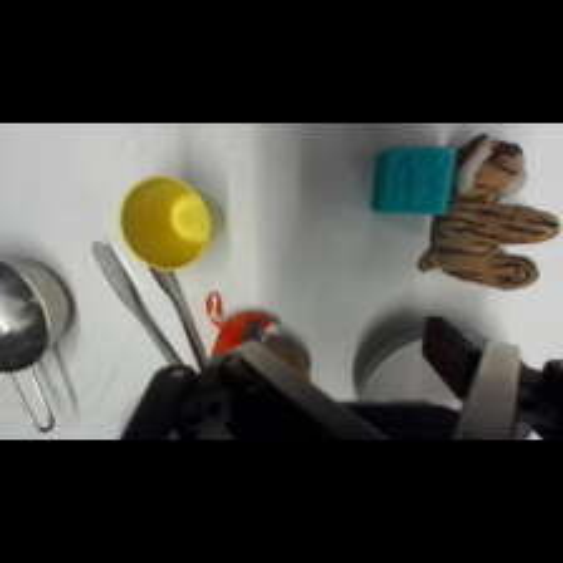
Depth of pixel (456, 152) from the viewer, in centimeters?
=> Its depth is about 25 cm.
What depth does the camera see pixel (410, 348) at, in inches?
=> About 11 in from the camera.
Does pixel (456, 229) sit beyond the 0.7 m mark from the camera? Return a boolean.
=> false
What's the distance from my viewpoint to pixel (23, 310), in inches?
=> Depth: 14 in.
